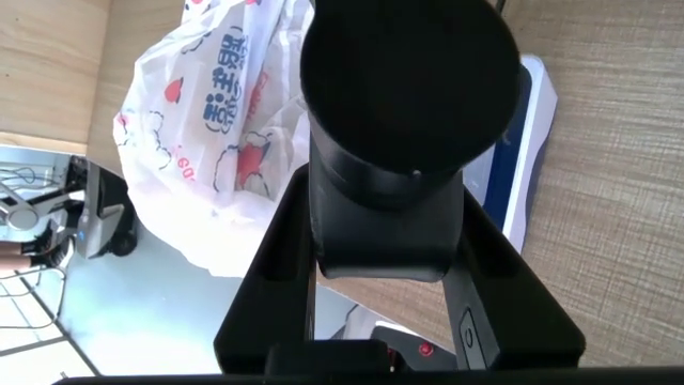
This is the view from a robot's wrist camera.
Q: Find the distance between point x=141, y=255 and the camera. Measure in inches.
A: around 79.8 in
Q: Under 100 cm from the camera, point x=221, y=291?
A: no
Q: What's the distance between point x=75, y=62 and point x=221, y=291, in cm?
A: around 120.9 cm
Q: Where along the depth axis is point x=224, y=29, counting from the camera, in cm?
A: around 35.4 cm
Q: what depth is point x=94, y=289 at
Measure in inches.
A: around 93.8 in
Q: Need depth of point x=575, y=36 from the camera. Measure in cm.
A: around 19.7 cm
